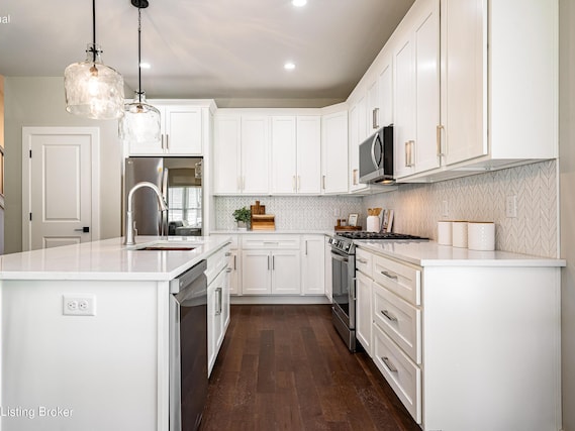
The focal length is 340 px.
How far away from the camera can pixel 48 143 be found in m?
4.20

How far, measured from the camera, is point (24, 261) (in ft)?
4.92

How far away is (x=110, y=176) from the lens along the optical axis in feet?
13.9

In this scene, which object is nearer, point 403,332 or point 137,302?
point 137,302

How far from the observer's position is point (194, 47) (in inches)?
130

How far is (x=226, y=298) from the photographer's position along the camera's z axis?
9.92 ft

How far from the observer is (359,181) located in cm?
355

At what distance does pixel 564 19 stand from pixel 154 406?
2.41 meters

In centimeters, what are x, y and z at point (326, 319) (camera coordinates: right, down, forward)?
(42, 112, 369)

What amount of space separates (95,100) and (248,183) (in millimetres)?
2575

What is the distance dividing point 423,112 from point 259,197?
284cm

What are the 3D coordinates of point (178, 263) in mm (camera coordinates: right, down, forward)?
(-481, 213, 1499)

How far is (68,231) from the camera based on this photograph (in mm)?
4228

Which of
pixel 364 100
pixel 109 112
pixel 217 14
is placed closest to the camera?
pixel 109 112

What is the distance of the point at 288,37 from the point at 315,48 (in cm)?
35

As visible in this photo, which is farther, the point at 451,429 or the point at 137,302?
the point at 451,429

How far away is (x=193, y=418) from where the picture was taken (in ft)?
5.24

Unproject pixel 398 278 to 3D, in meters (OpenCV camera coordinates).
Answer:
(0.61, 0.35, 1.89)

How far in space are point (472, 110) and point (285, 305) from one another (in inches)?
125

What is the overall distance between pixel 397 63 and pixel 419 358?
6.76 feet

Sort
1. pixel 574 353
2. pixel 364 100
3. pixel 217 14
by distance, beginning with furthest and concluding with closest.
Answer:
pixel 364 100, pixel 217 14, pixel 574 353

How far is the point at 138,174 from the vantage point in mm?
4039

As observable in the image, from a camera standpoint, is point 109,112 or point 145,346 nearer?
point 145,346
